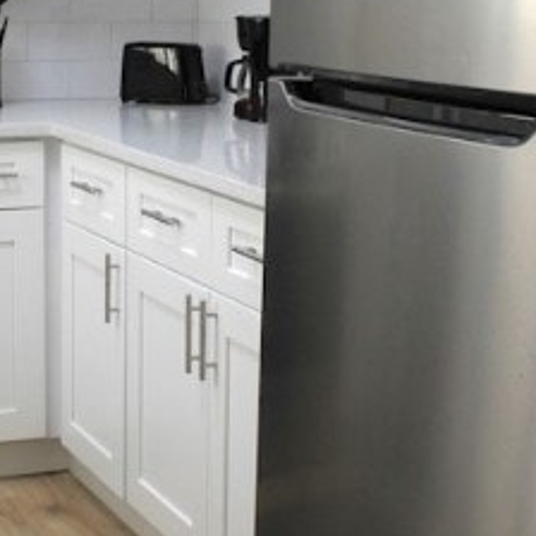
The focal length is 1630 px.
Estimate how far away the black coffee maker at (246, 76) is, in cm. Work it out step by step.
Opposite edges: (252, 15), (243, 120)
Real span ≈ 26.2 cm
Span in pixels = sqrt((252 - 243)^2 + (120 - 15)^2) = 105 px
Distance from the camera = focal length * real span / span in pixels = 1630 * 26.2 / 105 = 406.7 cm
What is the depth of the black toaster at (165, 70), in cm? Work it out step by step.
Opposite edges: (119, 81), (208, 81)
Real span ≈ 24.6 cm
Span in pixels = 208 - 119 = 89 px
Distance from the camera = focal length * real span / span in pixels = 1630 * 24.6 / 89 = 450.5 cm
